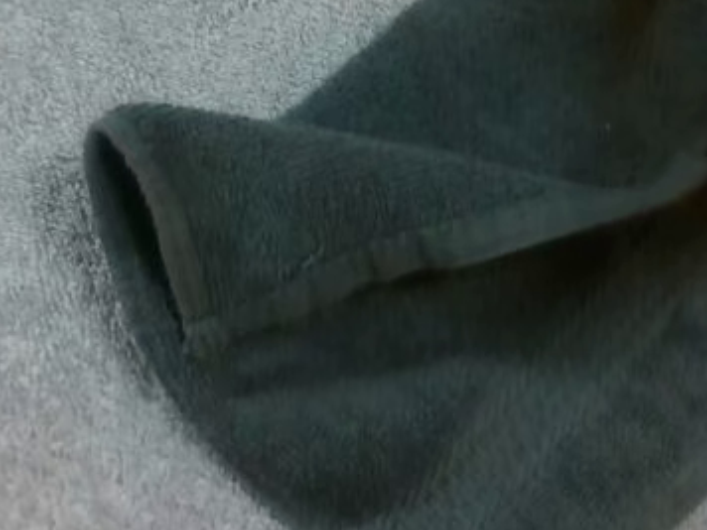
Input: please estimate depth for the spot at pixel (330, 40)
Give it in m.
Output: Approximately 0.395 m.
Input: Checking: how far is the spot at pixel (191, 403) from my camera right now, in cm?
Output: Maybe 34.0 cm.
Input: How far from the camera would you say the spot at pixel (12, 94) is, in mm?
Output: Somewhere near 365 mm.
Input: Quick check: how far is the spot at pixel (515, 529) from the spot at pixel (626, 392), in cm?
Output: It's about 5.7 cm.
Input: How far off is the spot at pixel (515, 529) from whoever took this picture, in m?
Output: I'd estimate 0.345 m.
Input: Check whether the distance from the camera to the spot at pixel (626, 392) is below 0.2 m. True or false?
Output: false
